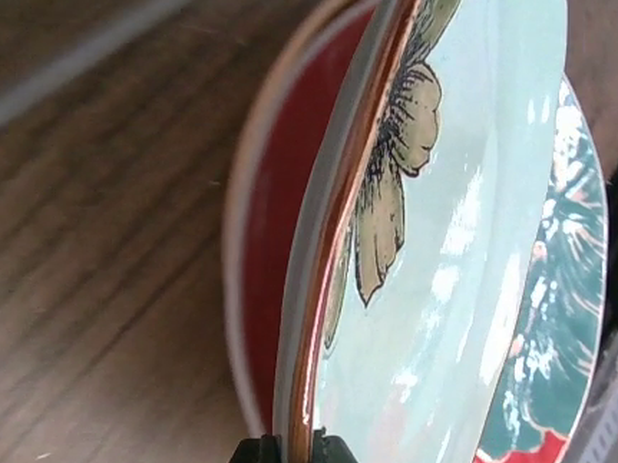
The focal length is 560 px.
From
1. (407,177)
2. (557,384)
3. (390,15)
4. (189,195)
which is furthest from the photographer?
(557,384)

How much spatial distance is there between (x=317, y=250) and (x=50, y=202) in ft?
0.34

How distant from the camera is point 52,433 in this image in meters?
0.16

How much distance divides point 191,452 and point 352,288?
108 millimetres

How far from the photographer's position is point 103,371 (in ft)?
0.54

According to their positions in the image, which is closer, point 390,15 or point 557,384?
point 390,15

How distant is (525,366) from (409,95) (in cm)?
17.4

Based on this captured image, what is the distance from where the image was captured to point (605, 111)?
0.35 m

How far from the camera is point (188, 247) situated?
0.593ft

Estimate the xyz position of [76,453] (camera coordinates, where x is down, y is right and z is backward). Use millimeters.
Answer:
(67, -70, -162)

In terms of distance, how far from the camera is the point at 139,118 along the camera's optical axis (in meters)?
0.17

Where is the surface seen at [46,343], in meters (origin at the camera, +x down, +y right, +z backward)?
(0.032, -0.074, -0.155)

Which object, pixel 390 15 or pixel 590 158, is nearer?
pixel 390 15

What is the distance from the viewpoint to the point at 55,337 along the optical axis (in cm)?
15.6

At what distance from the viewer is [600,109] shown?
34.9 cm

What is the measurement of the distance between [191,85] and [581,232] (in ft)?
0.65

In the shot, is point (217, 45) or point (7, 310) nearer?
point (7, 310)

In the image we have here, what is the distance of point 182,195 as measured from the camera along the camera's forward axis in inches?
7.01

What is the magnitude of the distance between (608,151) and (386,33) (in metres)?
0.33

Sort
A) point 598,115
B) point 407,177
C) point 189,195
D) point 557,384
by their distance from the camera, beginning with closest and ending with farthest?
point 407,177 → point 189,195 → point 557,384 → point 598,115

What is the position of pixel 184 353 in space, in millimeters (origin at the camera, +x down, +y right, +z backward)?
(40, -41, -183)

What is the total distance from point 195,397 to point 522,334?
15.2cm

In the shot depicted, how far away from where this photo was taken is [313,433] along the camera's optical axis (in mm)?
83
